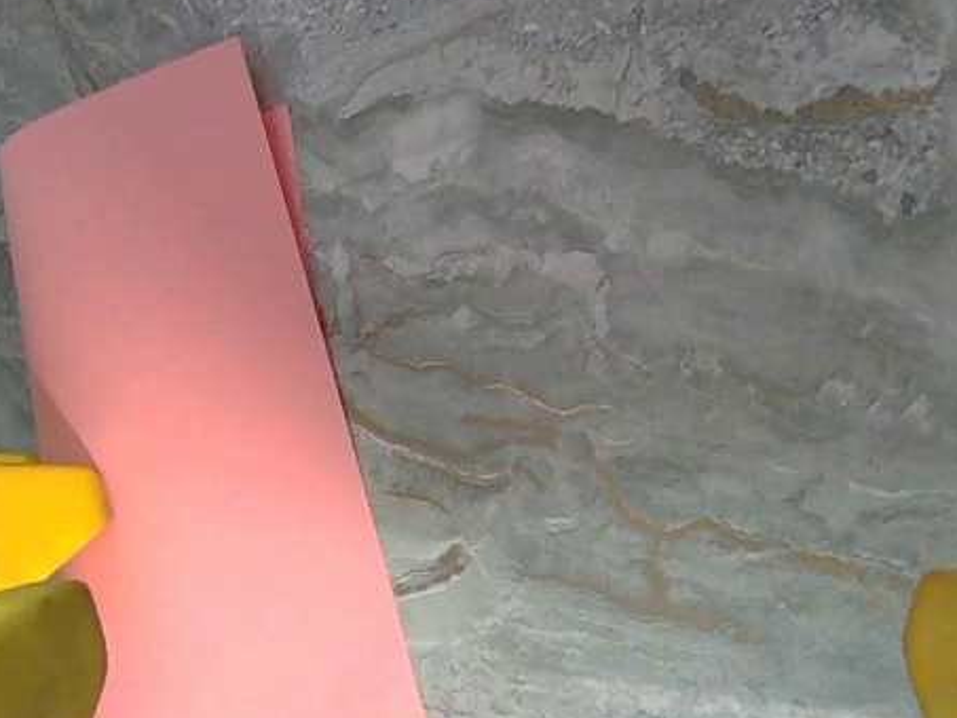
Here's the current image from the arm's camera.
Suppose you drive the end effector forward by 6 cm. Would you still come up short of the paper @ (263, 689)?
yes
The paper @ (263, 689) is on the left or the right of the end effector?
left
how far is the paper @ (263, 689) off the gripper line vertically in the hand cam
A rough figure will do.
down 11 cm
